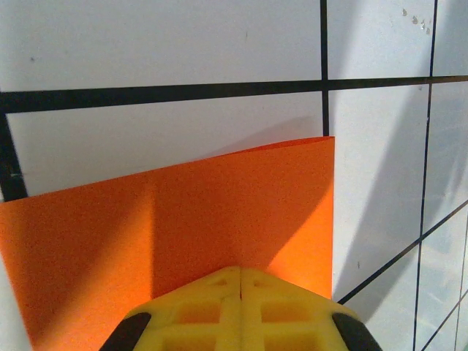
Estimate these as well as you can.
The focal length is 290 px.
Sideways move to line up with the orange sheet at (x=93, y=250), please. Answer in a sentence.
The left-right offset of the orange sheet at (x=93, y=250) with respect to the end effector is 33 mm to the left.
